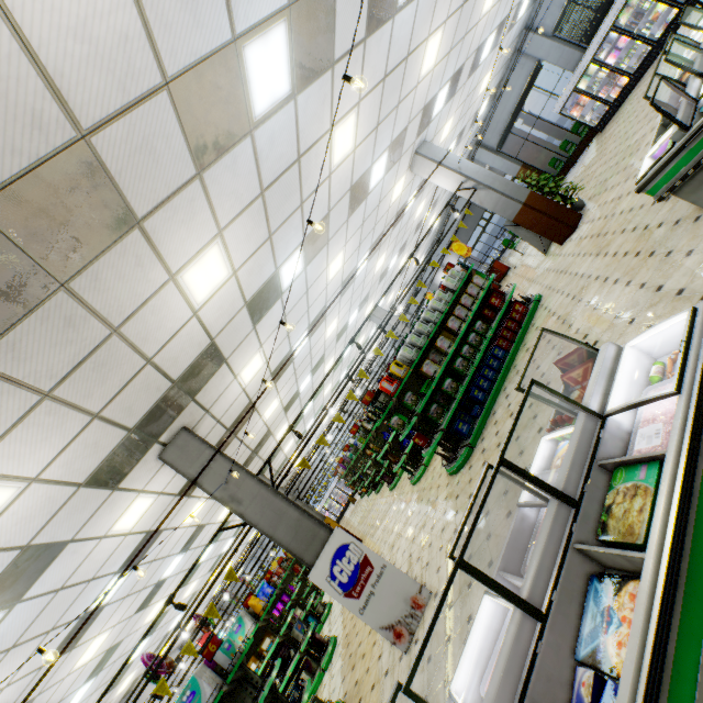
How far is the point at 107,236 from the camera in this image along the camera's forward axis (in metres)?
3.27

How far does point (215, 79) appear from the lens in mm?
3402

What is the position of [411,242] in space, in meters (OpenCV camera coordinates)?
(3.05, -5.56, 17.89)

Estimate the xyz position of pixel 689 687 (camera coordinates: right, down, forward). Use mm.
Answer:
(1202, 1194, 1251)

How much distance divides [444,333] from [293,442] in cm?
1245

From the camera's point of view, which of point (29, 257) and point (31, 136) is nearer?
point (31, 136)

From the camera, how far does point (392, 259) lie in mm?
16000

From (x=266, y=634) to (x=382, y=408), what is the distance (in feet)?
21.2

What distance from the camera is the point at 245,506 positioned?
20.0 feet

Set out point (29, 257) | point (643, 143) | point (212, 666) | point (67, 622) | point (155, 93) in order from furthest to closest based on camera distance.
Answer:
point (643, 143), point (67, 622), point (212, 666), point (155, 93), point (29, 257)

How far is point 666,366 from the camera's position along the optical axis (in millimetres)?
2289

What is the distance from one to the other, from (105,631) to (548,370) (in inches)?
464

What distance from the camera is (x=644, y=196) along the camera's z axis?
619 centimetres

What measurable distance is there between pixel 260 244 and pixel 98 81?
3107 mm

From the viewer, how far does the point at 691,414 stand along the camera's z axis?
1663mm

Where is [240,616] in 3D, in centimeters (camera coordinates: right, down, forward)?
(-270, 643, 852)

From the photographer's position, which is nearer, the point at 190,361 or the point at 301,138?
the point at 301,138

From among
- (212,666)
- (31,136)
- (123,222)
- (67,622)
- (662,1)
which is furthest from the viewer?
(662,1)

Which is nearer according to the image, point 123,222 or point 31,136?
point 31,136

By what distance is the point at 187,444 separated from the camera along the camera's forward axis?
6.45 meters

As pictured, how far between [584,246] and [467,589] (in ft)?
24.3

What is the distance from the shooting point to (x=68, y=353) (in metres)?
3.56

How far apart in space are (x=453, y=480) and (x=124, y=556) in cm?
704
